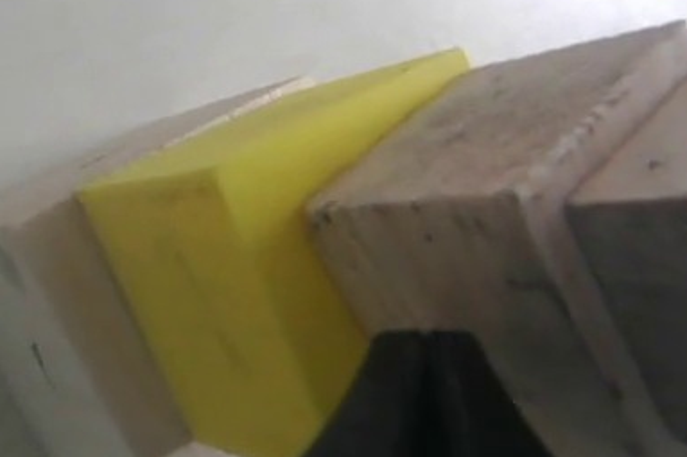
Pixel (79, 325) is 7.9 centimetres above the work surface.
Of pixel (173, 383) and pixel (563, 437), pixel (563, 437) is higher.
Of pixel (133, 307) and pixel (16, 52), pixel (16, 52) is lower.
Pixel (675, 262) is 20.6 centimetres above the work surface.
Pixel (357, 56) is 0.0 centimetres above the work surface.
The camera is 26.4 centimetres above the work surface.
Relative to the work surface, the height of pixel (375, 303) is 15.2 centimetres.
